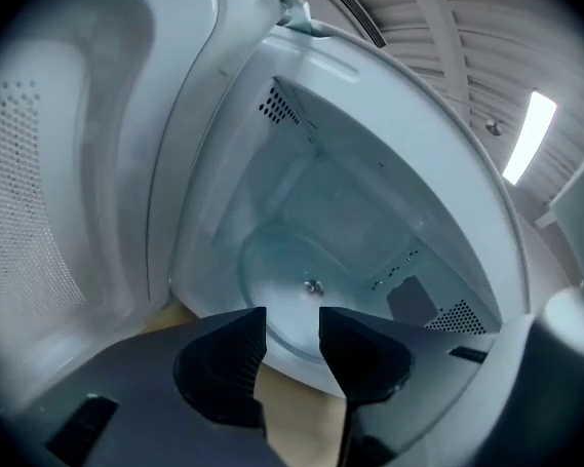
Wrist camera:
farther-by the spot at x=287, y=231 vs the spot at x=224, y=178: 251 mm
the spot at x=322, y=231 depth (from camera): 340 mm
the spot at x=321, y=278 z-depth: 277 mm
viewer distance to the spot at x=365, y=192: 286 mm
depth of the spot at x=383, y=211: 291 mm
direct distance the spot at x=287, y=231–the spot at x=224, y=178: 255 mm
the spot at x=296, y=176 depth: 288 mm
